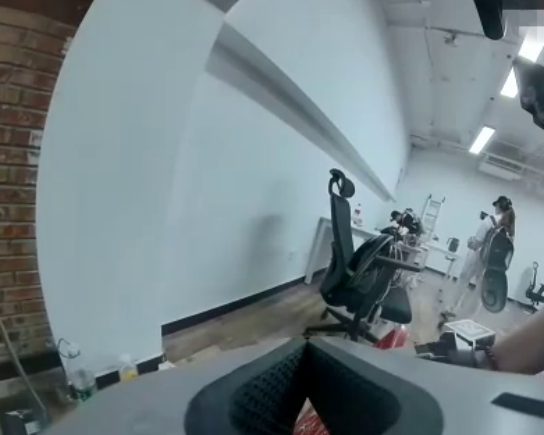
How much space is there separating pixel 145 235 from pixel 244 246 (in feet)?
2.415

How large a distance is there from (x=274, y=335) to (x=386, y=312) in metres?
0.722

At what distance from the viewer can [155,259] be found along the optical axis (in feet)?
2.397

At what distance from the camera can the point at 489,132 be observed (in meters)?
2.244

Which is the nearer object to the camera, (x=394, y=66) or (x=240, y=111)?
(x=240, y=111)

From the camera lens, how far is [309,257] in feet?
7.012

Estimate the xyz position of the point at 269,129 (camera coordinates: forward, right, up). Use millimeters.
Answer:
(1245, -25, 532)

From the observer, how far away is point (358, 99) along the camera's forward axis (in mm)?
1655

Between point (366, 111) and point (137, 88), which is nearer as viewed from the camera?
point (137, 88)

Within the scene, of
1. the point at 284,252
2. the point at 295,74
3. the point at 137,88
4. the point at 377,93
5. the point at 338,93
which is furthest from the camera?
the point at 377,93

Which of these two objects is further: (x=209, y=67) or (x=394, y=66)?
(x=394, y=66)

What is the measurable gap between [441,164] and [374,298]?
190.45 inches

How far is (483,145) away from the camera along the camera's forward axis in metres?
2.626

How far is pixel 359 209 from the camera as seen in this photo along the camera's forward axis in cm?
213.4

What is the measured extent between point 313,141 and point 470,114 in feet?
11.681

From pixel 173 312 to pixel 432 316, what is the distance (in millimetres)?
2591

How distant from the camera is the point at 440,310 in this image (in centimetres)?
203.4

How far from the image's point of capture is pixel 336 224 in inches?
45.05

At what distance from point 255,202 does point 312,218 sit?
80.6cm

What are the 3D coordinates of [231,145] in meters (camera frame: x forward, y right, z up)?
(1.083, -0.213, 0.377)

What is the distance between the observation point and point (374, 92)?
1.895 m

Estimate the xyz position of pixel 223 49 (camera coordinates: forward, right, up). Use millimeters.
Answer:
(852, -245, 782)

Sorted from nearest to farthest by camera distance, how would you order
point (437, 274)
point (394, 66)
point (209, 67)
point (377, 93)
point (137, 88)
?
1. point (137, 88)
2. point (209, 67)
3. point (377, 93)
4. point (394, 66)
5. point (437, 274)
